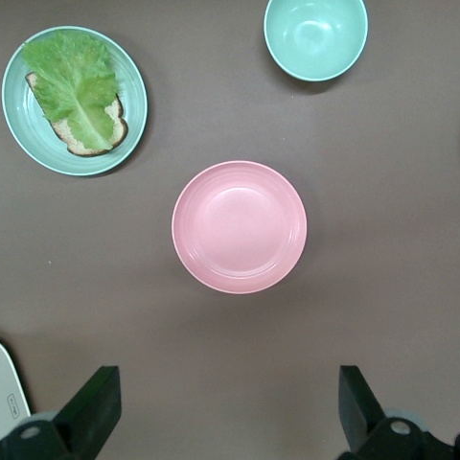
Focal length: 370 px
[request] Would you say the pink plate at [239, 218] is narrower than 0.1 meters? (Y/N)
[reply] N.
[request] For the pink plate at [239, 218] to end up at the blue plate at [315, 37], does it shift right or left?
[reply] right
[request] Compared to the blue plate at [315, 37], is the pink plate at [239, 218] down or up on screen?
[reply] down
